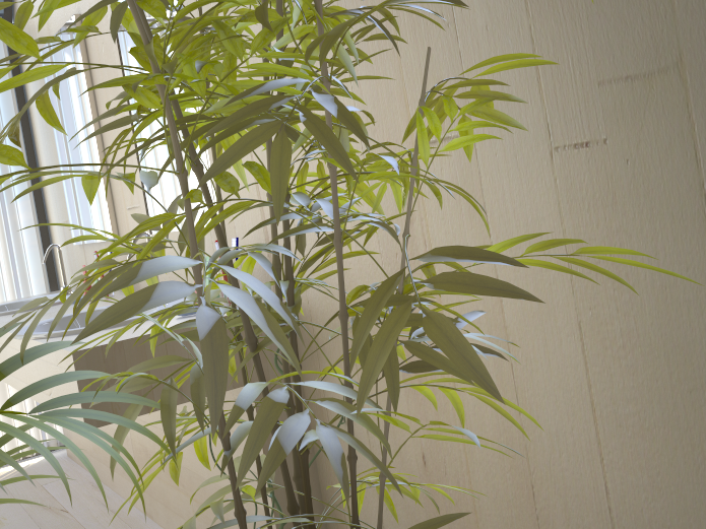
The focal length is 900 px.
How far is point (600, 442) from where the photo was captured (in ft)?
4.56

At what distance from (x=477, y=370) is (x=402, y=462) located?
4.06 feet

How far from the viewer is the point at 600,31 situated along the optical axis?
1223 mm

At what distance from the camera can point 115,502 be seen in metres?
3.51

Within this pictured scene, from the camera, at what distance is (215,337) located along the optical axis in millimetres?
677

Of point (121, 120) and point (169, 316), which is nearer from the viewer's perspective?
point (121, 120)

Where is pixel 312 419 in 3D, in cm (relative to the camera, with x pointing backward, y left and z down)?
(-227, 10, 38)

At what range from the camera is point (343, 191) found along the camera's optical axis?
127 centimetres

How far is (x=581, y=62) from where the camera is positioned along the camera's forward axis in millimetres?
1265

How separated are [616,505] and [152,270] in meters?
0.95

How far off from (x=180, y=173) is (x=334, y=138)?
0.23 metres

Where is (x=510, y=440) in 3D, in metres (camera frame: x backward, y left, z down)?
(-1.59, -0.27, 0.30)

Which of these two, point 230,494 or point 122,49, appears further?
point 122,49

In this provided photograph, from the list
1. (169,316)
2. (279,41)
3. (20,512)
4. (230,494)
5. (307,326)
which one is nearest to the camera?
(279,41)

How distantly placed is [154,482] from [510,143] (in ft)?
6.98

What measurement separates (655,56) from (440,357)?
53 centimetres

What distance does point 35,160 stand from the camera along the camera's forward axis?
4.44m

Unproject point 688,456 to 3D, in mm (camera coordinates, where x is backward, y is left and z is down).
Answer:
(-1246, -461, 263)

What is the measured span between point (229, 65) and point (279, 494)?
1474 mm

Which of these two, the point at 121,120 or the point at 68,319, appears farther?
the point at 68,319

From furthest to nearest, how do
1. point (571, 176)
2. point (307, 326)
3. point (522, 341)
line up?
point (307, 326) > point (522, 341) > point (571, 176)

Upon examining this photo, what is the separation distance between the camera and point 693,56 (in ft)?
3.62

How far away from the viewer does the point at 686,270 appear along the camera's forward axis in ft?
3.88
